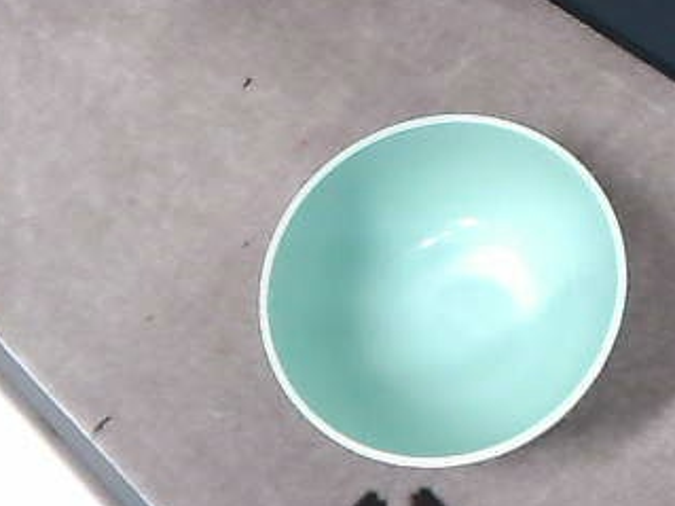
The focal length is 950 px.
- further back: the teal bowl located at [443, 288] or the surface at [66, 255]: The surface at [66, 255].
- proximity winner the surface at [197, 282] vs the surface at [47, 92]: The surface at [197, 282].
- the surface at [24, 278] depth value: 0.42 m.
- camera-to-surface at [134, 98] distance: 0.44 m.
- estimated depth of the surface at [320, 504]: 0.35 m.
- range to the surface at [394, 132]: 0.33 m.
